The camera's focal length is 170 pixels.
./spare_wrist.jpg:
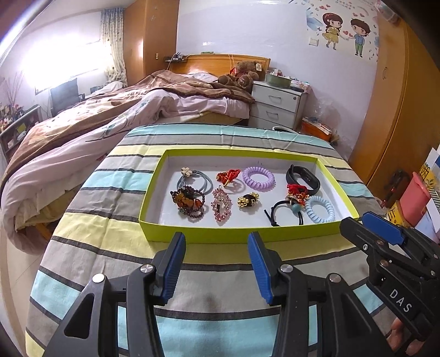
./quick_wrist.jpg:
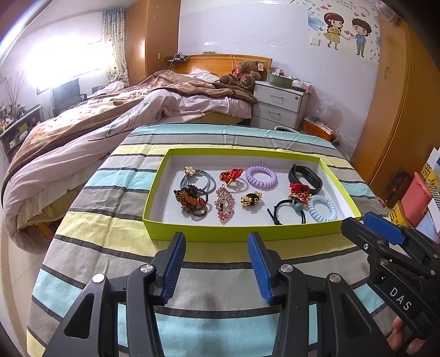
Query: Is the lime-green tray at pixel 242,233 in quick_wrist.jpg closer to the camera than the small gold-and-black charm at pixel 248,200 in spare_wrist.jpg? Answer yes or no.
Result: Yes.
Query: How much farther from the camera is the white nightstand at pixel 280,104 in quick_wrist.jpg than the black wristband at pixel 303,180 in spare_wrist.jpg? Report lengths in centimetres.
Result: 83.1
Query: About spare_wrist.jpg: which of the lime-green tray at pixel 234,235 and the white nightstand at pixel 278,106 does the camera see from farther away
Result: white nightstand
